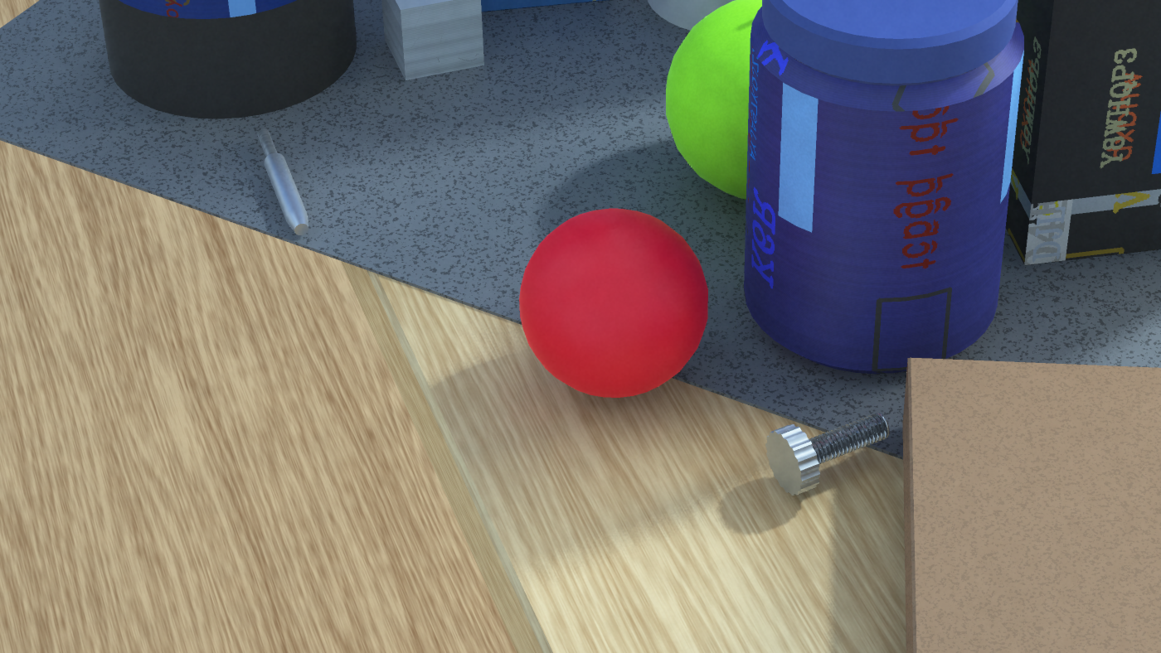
The extra depth of the plug at pixel column 284, row 186 over the ball at pixel column 614, row 302 is 11 centimetres.
Between the point at column 966, row 535 and the point at column 1007, row 235, the one more in the foreground is the point at column 966, row 535.
The z-distance from the camera to the bolt at pixel column 808, row 454 is 71 centimetres.
